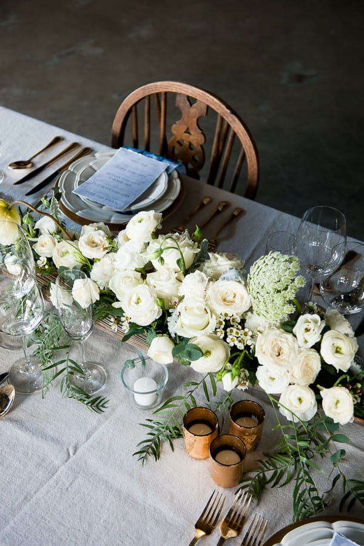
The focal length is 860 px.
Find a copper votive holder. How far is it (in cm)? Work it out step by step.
Position in the image: (227, 460)
Edge pixels: (226, 487), (228, 434)
Apparent span = sqrt((228 - 226)^2 + (487 - 434)^2) = 53 px
Real span ≈ 8.6 cm
Depth = focal length * real span / apparent span = 860 * 8.6 / 53 = 139.5 cm
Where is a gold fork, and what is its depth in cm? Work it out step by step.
Position in the image: (234, 518)
Edge pixels: (219, 545), (247, 493)
Apparent span = sqrt((247 - 219)^2 + (545 - 493)^2) = 59 px
Real span ≈ 9.3 cm
Depth = focal length * real span / apparent span = 860 * 9.3 / 59 = 135.6 cm
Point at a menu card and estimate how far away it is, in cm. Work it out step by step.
Position in the image: (121, 179)
Edge pixels: (84, 196), (165, 163)
Apparent span = sqrt((165 - 84)^2 + (196 - 163)^2) = 87 px
Real span ≈ 19.5 cm
Depth = focal length * real span / apparent span = 860 * 19.5 / 87 = 192.8 cm
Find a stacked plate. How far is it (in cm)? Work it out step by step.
Position in the image: (105, 213)
Edge pixels: (60, 191), (179, 196)
Apparent span = sqrt((179 - 60)^2 + (196 - 191)^2) = 119 px
Real span ≈ 25.9 cm
Depth = focal length * real span / apparent span = 860 * 25.9 / 119 = 187.2 cm
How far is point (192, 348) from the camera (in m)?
1.344
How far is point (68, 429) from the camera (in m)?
1.465
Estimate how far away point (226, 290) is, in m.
1.339
